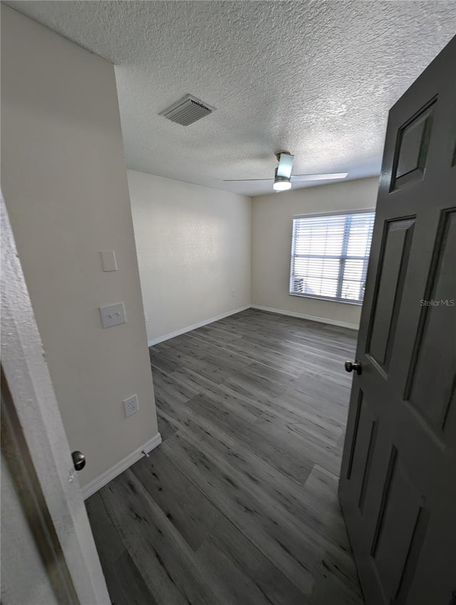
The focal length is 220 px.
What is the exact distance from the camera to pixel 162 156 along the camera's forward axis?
233 cm

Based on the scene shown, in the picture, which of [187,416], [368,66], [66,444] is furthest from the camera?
[187,416]

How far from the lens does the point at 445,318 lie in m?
0.55

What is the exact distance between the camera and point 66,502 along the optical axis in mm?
436

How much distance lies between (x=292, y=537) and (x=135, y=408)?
1.16 m

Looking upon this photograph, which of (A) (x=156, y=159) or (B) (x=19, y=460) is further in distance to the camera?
(A) (x=156, y=159)

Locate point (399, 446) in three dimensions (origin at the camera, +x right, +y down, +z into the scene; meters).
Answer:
(0.56, 0.47, 0.72)

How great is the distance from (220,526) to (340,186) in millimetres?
4269

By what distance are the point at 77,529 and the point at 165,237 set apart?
3.20 metres

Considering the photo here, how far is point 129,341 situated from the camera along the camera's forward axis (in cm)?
143

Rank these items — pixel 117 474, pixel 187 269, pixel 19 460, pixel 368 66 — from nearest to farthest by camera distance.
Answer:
1. pixel 19 460
2. pixel 368 66
3. pixel 117 474
4. pixel 187 269

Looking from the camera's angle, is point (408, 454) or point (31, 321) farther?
point (408, 454)

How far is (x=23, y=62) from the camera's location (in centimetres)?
91

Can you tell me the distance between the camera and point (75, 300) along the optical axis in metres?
1.17

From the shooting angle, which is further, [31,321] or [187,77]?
[187,77]

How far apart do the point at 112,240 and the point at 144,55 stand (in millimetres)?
913

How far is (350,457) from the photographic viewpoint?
117 cm

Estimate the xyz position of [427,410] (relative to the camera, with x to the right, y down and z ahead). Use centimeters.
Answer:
(54, 29, 60)

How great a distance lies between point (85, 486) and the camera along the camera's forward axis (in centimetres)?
136

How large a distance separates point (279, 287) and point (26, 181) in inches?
163

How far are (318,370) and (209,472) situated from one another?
171cm

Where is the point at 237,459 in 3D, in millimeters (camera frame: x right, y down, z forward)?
(68, 1117, 1588)

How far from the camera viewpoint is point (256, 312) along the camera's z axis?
15.8ft
